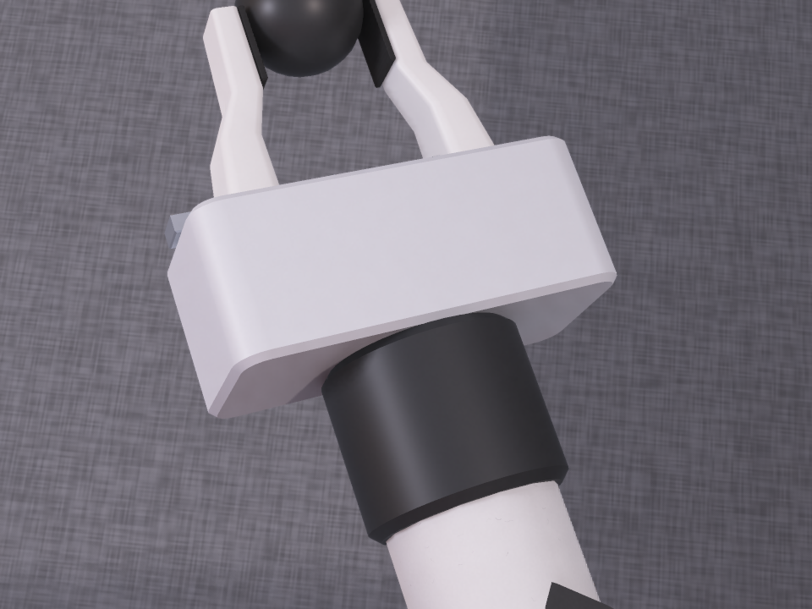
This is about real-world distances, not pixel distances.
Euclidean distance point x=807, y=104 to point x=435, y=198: 1.14 meters.
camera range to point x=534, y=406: 0.40 meters.
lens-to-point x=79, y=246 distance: 1.40 meters.
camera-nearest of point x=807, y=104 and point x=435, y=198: Point x=435, y=198.
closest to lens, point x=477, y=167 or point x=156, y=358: Point x=477, y=167.
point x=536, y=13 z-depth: 1.49 meters.
